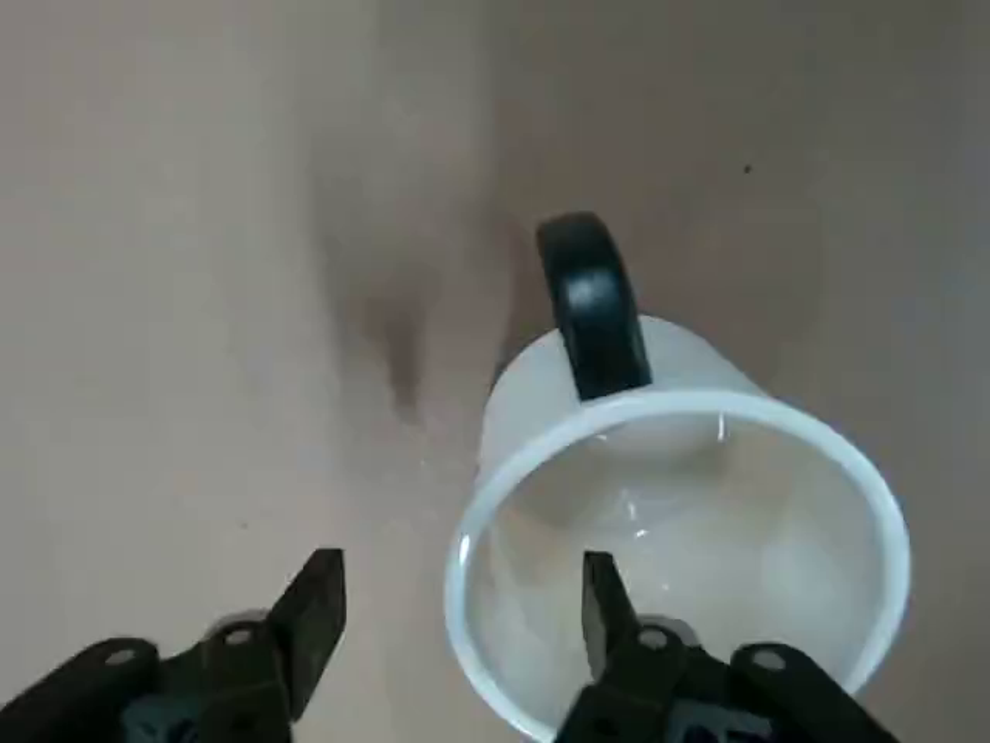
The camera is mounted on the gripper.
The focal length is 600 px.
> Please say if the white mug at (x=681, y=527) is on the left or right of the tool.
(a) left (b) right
b
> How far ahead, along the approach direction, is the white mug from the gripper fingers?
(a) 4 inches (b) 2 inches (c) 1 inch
b
